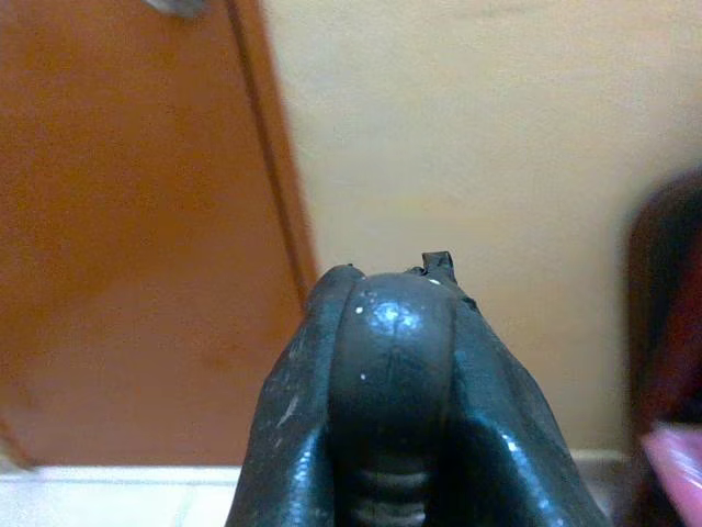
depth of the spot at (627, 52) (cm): 47.7
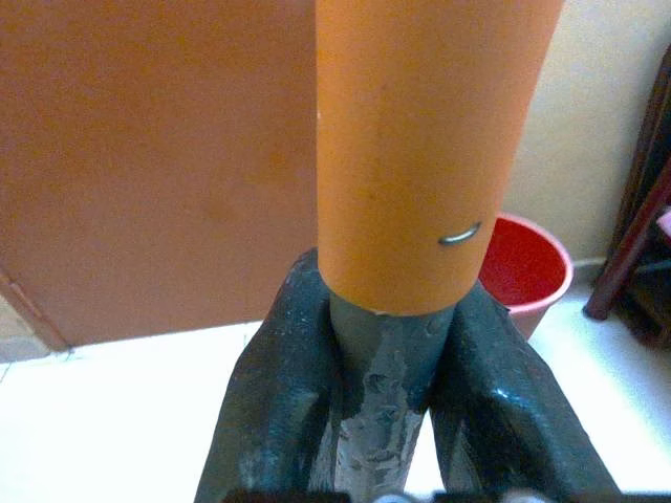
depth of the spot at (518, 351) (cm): 6.3
